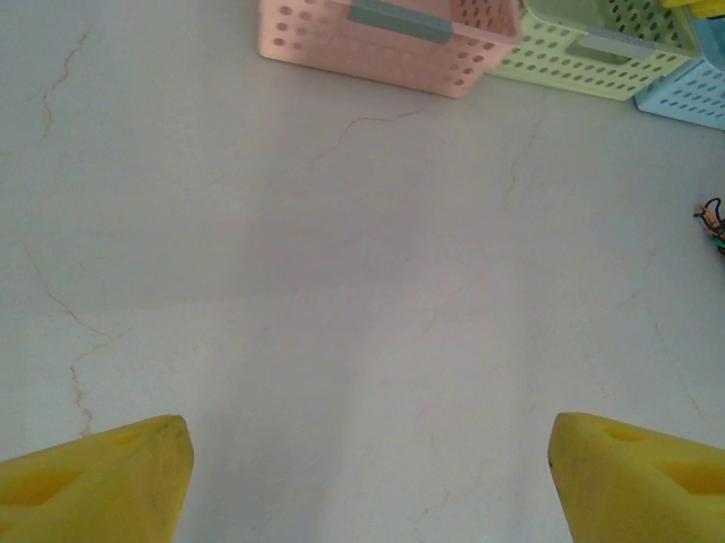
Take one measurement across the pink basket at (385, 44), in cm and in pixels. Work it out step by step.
Actual span ~ 20.1 cm
Edge pixels: (258, 49), (511, 49)
Span in pixels = 511 - 258 = 253 px
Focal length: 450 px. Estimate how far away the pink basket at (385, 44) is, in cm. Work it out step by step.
Depth = focal length * actual span / span in pixels = 450 * 20.1 / 253 = 35.8 cm
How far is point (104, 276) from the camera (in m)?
0.28
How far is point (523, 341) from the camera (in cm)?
35.8
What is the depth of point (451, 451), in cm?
31.0
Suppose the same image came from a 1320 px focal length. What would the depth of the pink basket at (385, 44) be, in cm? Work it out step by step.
Depth = focal length * actual span / span in pixels = 1320 * 20.1 / 253 = 104.9 cm
